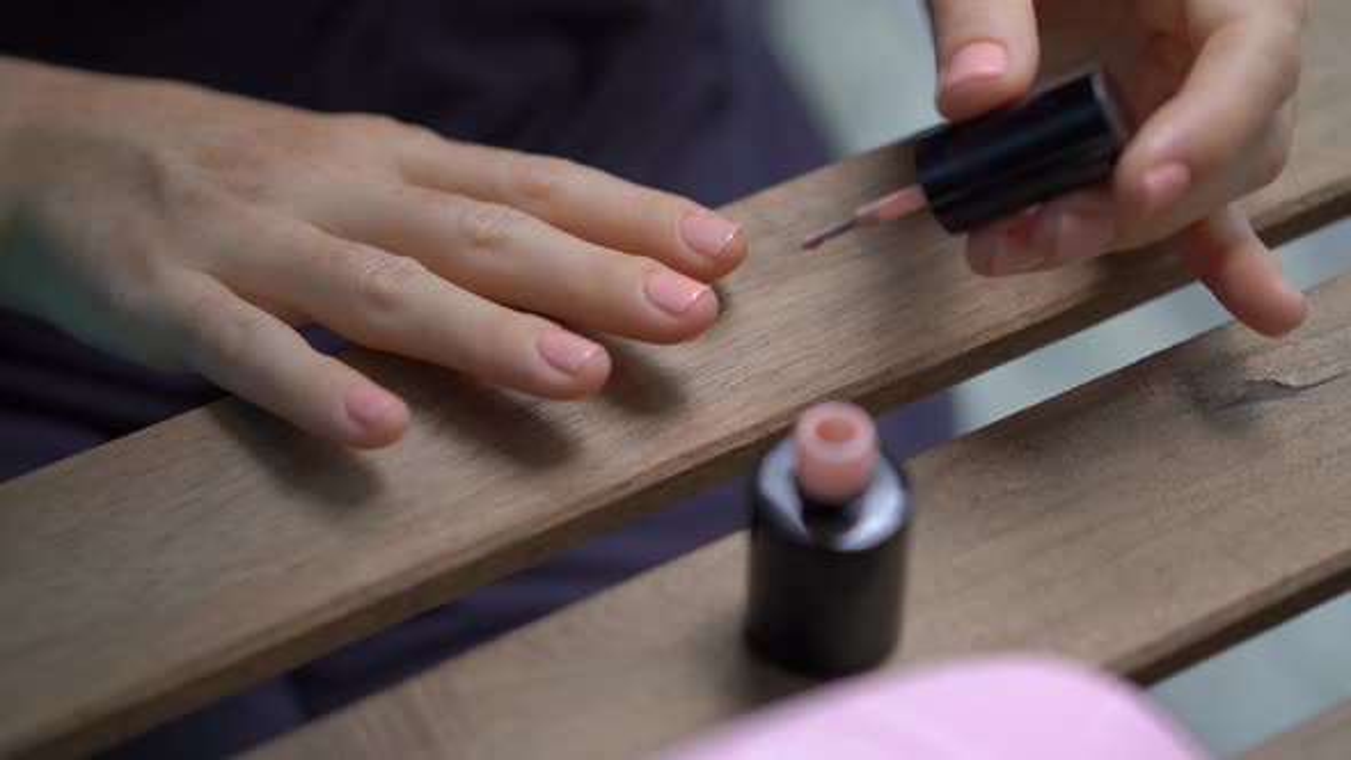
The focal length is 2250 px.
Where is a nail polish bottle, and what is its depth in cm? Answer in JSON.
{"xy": [827, 545], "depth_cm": 33.9}
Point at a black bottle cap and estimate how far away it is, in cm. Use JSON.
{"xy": [1022, 152], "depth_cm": 37.3}
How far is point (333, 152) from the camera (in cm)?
44.8
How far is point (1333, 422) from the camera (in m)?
0.40
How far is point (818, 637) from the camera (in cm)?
35.7
